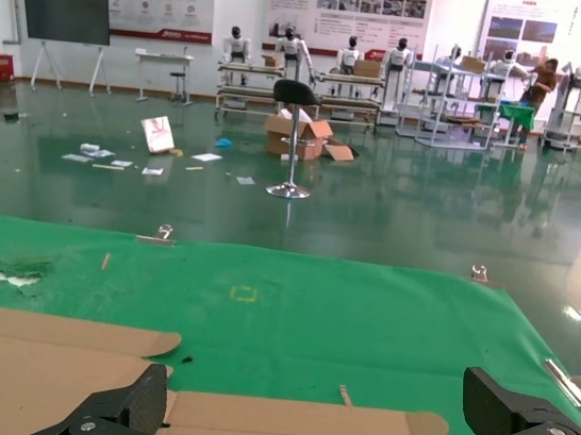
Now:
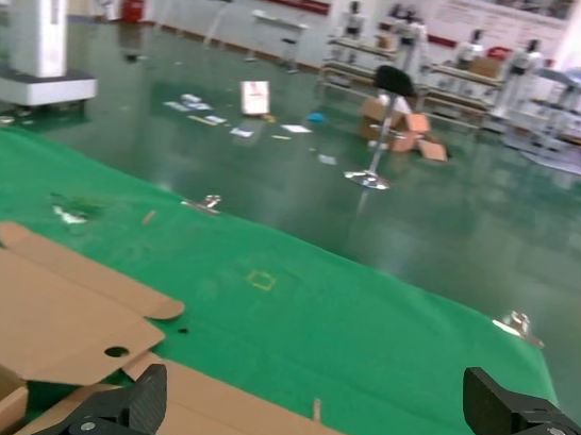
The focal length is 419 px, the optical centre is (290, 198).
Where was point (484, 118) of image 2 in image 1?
[377, 115]
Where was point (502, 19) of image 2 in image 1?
[371, 25]
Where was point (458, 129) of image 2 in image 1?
[356, 129]
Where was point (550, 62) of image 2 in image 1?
[420, 56]
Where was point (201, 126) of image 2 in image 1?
[107, 173]
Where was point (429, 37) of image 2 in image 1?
[311, 50]
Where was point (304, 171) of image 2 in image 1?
[225, 197]
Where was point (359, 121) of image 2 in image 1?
[265, 139]
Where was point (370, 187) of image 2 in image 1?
[293, 198]
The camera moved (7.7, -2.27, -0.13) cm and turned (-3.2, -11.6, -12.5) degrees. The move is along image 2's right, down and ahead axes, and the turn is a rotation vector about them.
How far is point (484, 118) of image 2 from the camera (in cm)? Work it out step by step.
In image 1: (377, 115)
Lens distortion: small
With the camera's turn undone = (377, 115) rotated by (3.2, 11.6, 12.5) degrees = (492, 116)
Parallax in x = 492 - 484 = 8 px, too small to triangulate
Depth: about 554.8 cm
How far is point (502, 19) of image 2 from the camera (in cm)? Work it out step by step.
In image 1: (371, 25)
Lens distortion: small
With the camera's turn undone = (371, 25) rotated by (3.2, 11.6, 12.5) degrees = (510, 17)
Parallax in x = 510 - 502 = 8 px, too small to triangulate
Depth: about 531.7 cm
